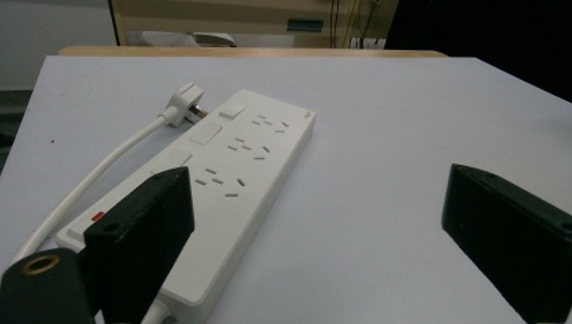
> Could you estimate how far the plug near (182,104) is from the camera?
258 mm
> Estimate the distance that separates the strip near (230,176) and the plug near (182,104).
96 mm
> The spot at pixel (149,131) is how far from the camera?
231 mm
> the depth at the strip near (230,176)?
204 mm
> how far the spot at pixel (445,93) from the spot at pixel (524,201)
462 mm
